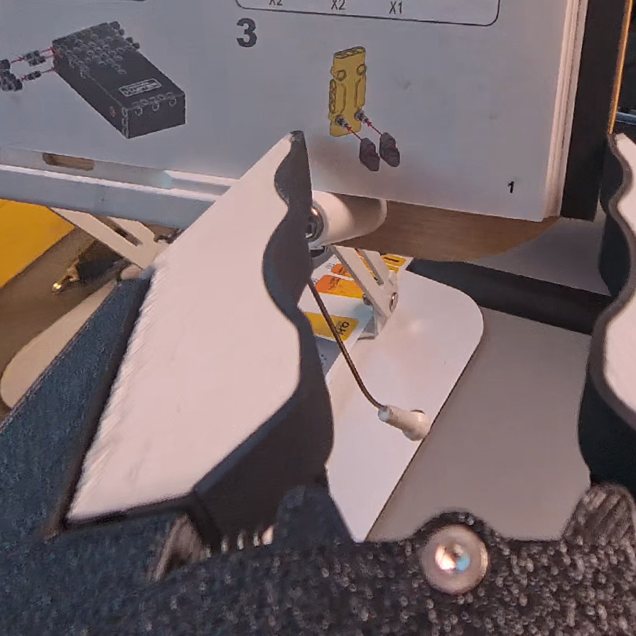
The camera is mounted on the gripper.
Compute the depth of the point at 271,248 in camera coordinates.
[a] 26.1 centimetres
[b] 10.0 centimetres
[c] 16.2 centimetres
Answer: [b]
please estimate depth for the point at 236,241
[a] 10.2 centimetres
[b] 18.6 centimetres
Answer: [a]
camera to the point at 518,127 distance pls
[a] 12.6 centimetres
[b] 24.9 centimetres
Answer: [a]
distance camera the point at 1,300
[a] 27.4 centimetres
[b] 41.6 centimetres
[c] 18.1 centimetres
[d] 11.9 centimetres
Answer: [b]
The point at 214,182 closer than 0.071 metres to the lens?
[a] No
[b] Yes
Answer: [a]
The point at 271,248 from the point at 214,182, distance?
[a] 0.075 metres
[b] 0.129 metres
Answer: [a]
